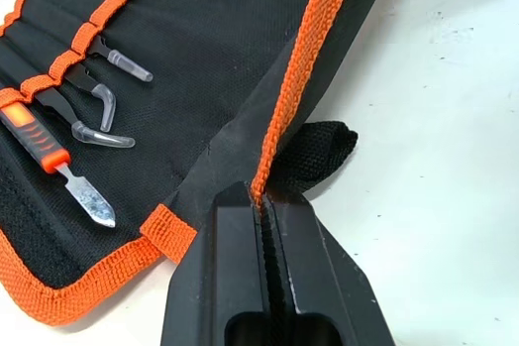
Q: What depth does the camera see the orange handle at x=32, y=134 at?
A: 14.8 centimeters.
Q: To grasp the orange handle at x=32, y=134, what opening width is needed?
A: Looks like 1.1 centimeters.
